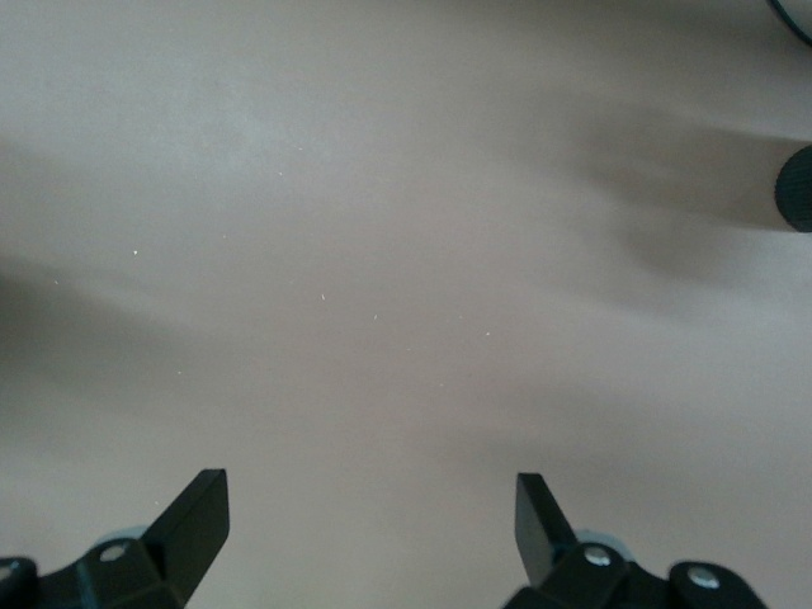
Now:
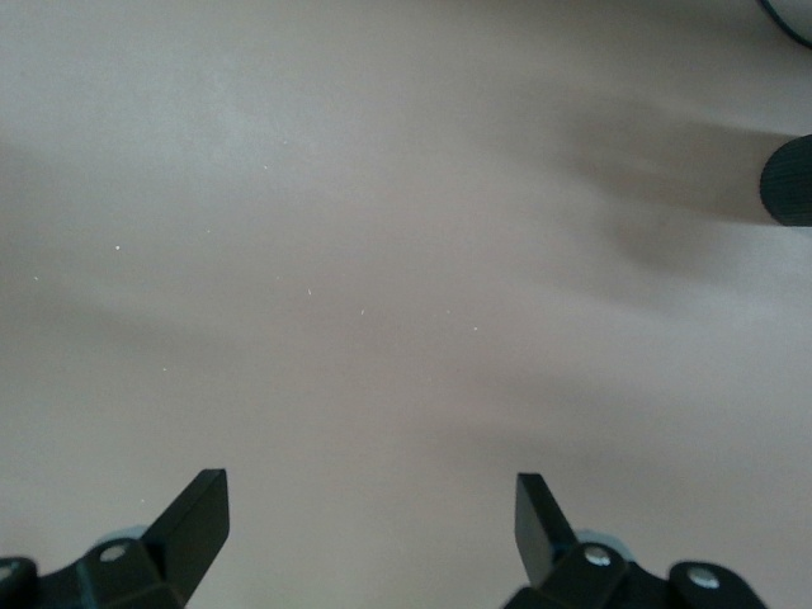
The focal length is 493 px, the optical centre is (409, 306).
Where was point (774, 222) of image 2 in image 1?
[790, 228]
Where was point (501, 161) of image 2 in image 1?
[514, 168]
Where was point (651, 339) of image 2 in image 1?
[664, 345]
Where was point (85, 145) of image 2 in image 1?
[105, 152]
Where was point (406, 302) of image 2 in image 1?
[418, 307]
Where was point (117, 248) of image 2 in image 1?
[134, 252]
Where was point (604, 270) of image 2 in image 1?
[617, 276]
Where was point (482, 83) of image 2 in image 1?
[495, 90]
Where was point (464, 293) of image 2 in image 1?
[477, 299]
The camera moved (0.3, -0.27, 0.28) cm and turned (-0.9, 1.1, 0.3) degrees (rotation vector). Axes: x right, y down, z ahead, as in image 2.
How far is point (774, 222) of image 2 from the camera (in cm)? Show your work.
In image 1: (790, 228)
Lens distortion: small
Corrected for the turn = (790, 228) rotated by (0.9, -1.1, -0.3) degrees = (776, 219)
Disparity in y = 219 - 222 = -3 px, too small to triangulate
Estimated depth ≈ 53.5 cm
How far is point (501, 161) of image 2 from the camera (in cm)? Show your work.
In image 1: (514, 168)
Lens distortion: small
Corrected for the turn = (514, 168) rotated by (0.9, -1.1, -0.3) degrees = (504, 160)
Disparity in x = 504 - 501 = 3 px, too small to triangulate
Estimated depth ≈ 52.7 cm
